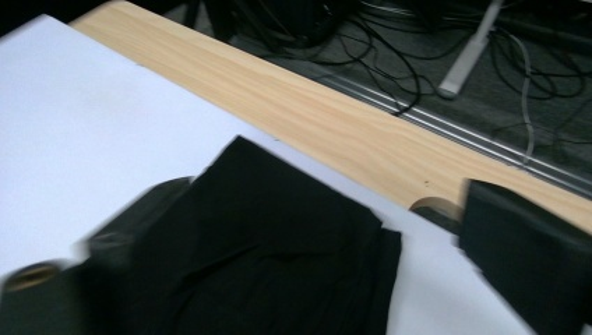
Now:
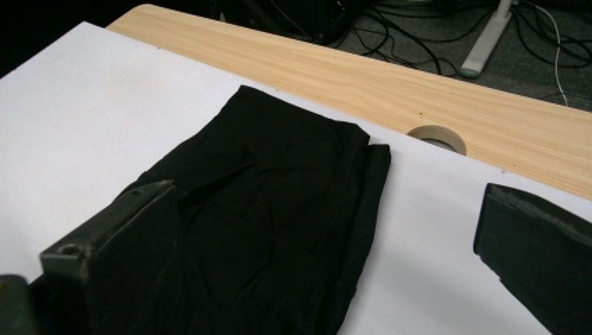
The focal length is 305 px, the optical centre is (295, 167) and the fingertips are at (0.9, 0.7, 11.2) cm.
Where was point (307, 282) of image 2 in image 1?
out of view
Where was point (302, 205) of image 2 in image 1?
[309, 304]
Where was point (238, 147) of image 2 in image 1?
[236, 222]
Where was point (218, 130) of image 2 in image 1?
[212, 196]
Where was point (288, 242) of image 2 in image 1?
out of view
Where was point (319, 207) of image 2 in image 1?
[328, 307]
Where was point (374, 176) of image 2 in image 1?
[387, 269]
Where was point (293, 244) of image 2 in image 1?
out of view
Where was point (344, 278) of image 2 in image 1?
out of view
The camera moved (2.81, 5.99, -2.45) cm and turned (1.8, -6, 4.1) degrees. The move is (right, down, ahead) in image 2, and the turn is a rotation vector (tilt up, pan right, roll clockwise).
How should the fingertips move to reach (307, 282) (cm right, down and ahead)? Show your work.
Same point in image 1: out of view, so can't triangulate
Depth ~ 17.4 cm
Right of the camera = (x - centre x) * depth / focal length = (307 - 295) * 17.4 / 305 = 0.7 cm
Down from the camera = (y - centre y) * depth / focal length = (282 - 167) * 17.4 / 305 = 6.6 cm
From the fingertips = (right, down, depth) - fingertips = (0.7, 6.6, 17.4) - (0.9, 0.7, 11.2) = (-0.2, 5.9, 6.2) cm
Between the fingers? no
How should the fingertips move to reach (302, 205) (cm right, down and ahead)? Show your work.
Same point in image 1: (309, 304)
Lens distortion: small
Corrected for the turn = (309, 304) rotated by (-1.8, 6, -4.1) degrees = (352, 315)
Shift in y = 315 - 205 = 110 px
Pixels from centre = 315 - 167 = 148 px
Depth = (focal length * move down - pixels from centre * move ahead) / shift = (305 * 5.99 - 148 * (-2.45)) / 110 = (1826.95 - (-362.6)) / 110 = 2189.55 / 110 = 19.9 cm
Right of the camera = (x - centre x) * depth / focal length = (302 - 295) * 19.9 / 305 = 0.5 cm
Down from the camera = (y - centre y) * depth / focal length = (205 - 167) * 19.9 / 305 = 2.5 cm
From the fingertips = (right, down, depth) - fingertips = (0.5, 2.5, 19.9) - (0.9, 0.7, 11.2) = (-0.4, 1.8, 8.7) cm
Between the fingers? no
